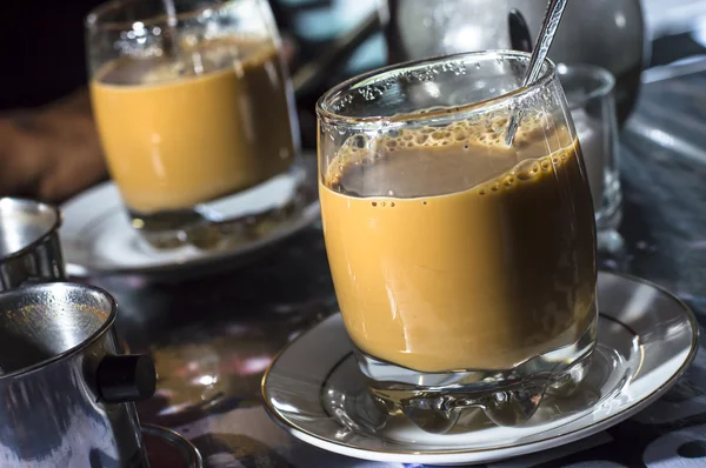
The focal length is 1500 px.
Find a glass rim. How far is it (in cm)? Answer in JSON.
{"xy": [437, 113], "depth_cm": 37.5}
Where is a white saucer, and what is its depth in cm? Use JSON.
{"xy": [131, 254], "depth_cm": 58.0}
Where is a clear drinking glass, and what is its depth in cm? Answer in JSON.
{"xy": [458, 234], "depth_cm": 38.6}
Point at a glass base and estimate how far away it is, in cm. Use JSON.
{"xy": [479, 386], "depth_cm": 39.8}
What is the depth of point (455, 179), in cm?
38.7
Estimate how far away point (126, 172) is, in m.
0.587
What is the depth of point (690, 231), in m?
0.517
